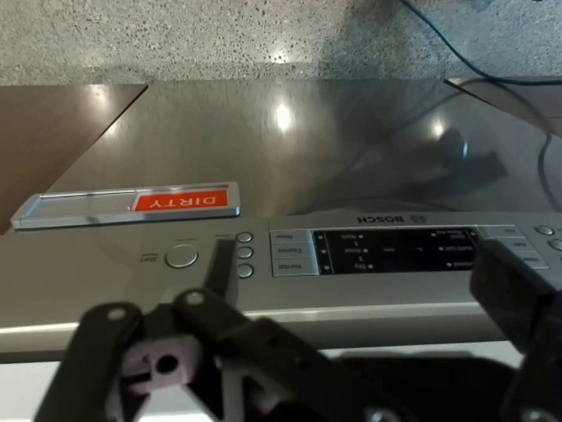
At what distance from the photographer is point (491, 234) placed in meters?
0.31

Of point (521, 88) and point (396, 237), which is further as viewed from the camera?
point (521, 88)

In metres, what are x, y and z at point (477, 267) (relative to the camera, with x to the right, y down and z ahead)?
(0.071, 0.020, 0.160)

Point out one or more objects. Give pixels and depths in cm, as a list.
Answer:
- round Start button (181, 256): 28.3 cm
- dark display (399, 250): 29.3 cm

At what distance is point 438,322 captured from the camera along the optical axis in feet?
0.86

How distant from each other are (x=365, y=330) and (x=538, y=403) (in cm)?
19.3

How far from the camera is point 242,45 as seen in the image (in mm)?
931

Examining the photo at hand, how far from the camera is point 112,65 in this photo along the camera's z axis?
0.92 meters

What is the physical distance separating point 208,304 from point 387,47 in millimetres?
957

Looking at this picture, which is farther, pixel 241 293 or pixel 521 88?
pixel 521 88

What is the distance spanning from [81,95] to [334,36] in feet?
1.72

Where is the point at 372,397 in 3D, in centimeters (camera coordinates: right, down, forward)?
(1.5, 3.1, 7.3)

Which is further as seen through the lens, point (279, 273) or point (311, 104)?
point (311, 104)

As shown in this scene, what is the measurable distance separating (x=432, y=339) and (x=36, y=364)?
0.742 ft

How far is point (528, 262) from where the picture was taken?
28.8cm

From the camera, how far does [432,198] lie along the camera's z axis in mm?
390

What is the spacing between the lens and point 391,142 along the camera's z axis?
0.54m

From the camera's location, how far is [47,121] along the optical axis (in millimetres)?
614
